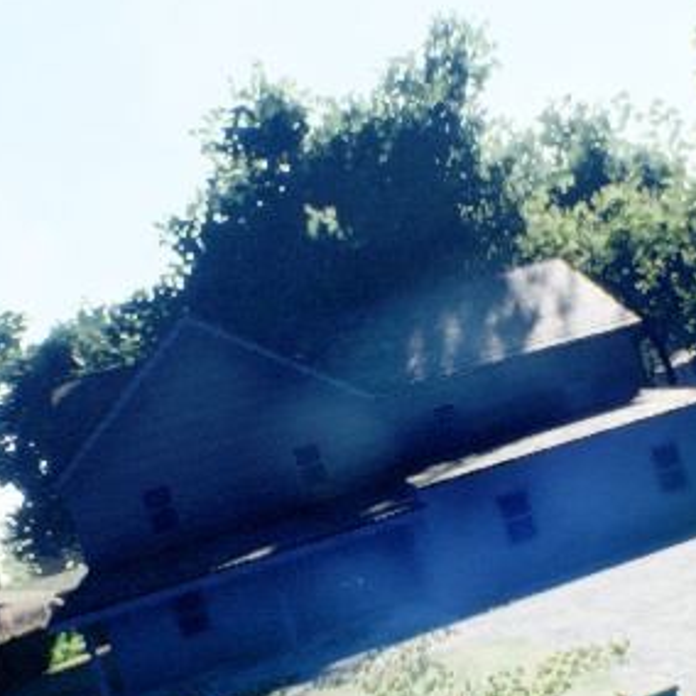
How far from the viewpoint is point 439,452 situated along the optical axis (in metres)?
26.7

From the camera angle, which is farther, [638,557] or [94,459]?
[94,459]

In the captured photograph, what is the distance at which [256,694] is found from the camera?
17.2 m

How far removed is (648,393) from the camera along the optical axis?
2693 centimetres

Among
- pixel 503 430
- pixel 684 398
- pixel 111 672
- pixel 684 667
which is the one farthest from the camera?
pixel 111 672

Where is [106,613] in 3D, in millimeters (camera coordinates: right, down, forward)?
(-6154, 6962, 20489)

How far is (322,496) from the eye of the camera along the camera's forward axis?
2649 cm

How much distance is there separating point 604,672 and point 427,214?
101ft

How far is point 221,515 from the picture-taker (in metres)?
26.2

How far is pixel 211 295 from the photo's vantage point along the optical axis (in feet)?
142

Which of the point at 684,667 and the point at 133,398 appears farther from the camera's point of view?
the point at 133,398

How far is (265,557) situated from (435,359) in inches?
419

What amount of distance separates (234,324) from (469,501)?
2305 centimetres

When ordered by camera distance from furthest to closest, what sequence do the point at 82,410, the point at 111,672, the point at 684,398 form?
the point at 111,672
the point at 82,410
the point at 684,398

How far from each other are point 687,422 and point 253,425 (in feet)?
46.2

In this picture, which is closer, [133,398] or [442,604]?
[442,604]

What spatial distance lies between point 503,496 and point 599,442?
11.0 feet

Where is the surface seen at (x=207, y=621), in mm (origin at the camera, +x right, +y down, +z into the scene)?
(-4579, 9095, 25669)

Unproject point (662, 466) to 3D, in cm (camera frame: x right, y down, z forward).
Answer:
(964, 365, 2269)

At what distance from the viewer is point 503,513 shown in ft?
72.6

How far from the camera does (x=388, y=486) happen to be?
25742 millimetres

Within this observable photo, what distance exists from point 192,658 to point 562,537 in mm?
12542

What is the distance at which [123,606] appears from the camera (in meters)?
20.6
